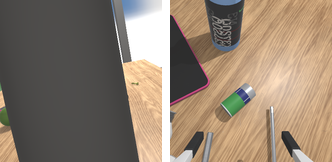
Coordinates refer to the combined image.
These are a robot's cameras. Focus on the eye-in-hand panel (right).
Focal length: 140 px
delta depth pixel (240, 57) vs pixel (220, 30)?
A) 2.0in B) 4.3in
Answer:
A
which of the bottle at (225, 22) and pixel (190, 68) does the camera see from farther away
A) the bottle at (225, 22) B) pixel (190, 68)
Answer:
B
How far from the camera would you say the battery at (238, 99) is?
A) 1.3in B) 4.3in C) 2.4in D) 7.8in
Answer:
D
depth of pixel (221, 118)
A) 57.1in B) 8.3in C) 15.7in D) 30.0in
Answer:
B
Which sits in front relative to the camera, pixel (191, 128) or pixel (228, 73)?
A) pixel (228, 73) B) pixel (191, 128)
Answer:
B
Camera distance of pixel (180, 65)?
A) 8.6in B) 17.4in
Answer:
A
